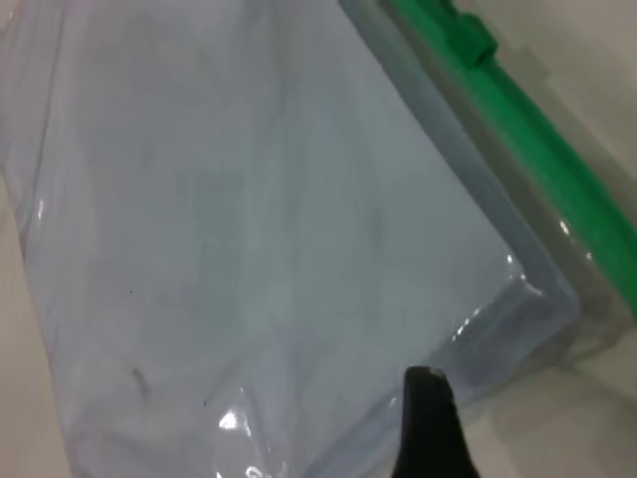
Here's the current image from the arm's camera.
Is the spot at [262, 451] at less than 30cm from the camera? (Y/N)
Y

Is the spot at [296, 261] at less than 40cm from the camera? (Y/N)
Y

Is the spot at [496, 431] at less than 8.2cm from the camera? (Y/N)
N

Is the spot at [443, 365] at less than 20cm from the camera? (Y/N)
Y

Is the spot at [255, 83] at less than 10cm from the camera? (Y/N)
N

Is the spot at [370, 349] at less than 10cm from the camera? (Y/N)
N

